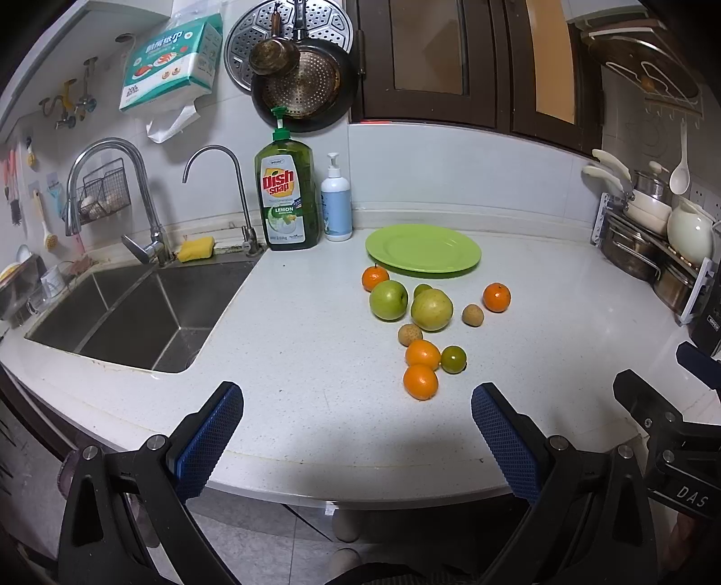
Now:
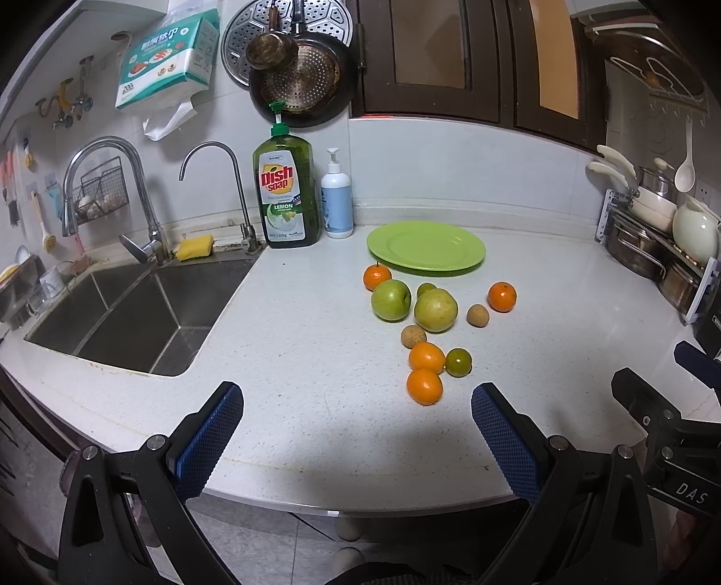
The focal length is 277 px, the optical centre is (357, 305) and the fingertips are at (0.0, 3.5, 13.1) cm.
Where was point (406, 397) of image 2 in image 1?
[403, 392]
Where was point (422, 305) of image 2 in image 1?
[419, 305]
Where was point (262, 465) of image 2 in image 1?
[263, 457]
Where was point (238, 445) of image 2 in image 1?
[239, 438]
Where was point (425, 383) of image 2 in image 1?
[421, 378]
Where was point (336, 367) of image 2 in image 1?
[335, 364]
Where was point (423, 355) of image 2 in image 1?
[419, 352]
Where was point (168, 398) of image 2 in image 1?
[169, 395]
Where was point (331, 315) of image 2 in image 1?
[330, 315]
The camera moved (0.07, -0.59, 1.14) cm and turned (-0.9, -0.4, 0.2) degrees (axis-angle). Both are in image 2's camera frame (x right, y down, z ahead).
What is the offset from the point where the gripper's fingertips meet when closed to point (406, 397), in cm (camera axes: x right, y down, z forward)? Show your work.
In image 1: (403, 392)
Lens distortion: small
Without the rotation = (403, 392) rotated by (0.9, 0.4, -0.2) degrees = (405, 387)
Parallax in y = 387 − 397 = -10 px
Pixels from centre = 387 − 305 = 82 px
Depth = (focal length × move down − pixels from centre × move ahead) / parallax = (277 × (-0.59) − 82 × 1.14) / (-10) = (-163.43 − 93.48) / (-10) = -256.91 / (-10) = 25.7 cm
Right of the camera ≈ 4.8 cm
Down from the camera ≈ 8.9 cm
Offset = (right, down, depth) − fingertips = (4.8, 8.9, 25.7) − (0.0, 3.5, 13.1) = (4.8, 5.4, 12.6) cm
Between the fingers? no
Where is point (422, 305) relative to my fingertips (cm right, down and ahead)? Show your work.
In image 1: (419, 305)
Lens distortion: small
Without the rotation = (419, 305) rotated by (0.9, 0.4, -0.2) degrees = (421, 300)
Parallax in y = 300 − 305 = -5 px, too small to triangulate
Depth ≈ 31.0 cm
Right of the camera ≈ 7.5 cm
Down from the camera ≈ 0.0 cm
Offset = (right, down, depth) − fingertips = (7.5, 0.0, 31.0) − (0.0, 3.5, 13.1) = (7.5, -3.5, 17.9) cm
Between the fingers? no
